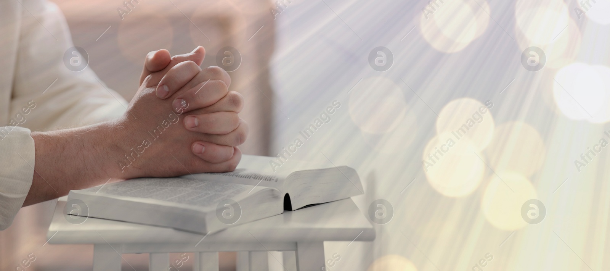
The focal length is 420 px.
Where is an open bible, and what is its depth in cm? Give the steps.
Position in the image: (219, 196)
Endpoints: (68, 199), (360, 184)
Apparent size = √((360 - 68)² + (199 - 184)²) = 292 px
Real size ≈ 26.0 cm
Distance = focal length · real size / apparent size = 420 · 26.0 / 292 = 37.4 cm
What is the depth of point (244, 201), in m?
0.350
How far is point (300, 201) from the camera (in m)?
0.399
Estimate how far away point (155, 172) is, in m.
0.490
